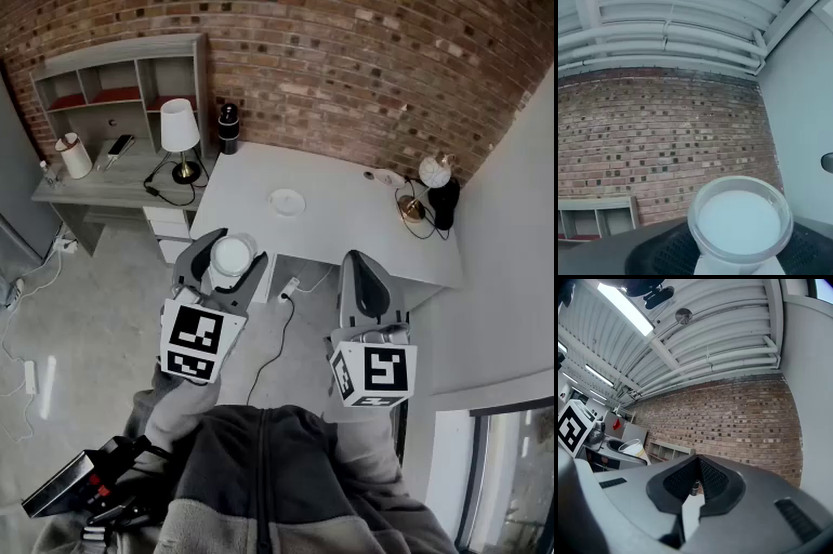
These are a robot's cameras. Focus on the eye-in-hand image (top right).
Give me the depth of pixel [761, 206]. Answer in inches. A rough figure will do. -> approximately 2 inches
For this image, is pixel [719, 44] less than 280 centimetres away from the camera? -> yes
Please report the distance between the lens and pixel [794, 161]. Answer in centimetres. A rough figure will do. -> approximately 98 centimetres
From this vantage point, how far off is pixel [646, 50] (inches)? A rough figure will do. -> approximately 45 inches
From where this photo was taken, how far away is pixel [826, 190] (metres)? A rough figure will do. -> approximately 0.61 metres
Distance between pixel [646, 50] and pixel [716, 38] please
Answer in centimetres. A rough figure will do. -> approximately 65 centimetres
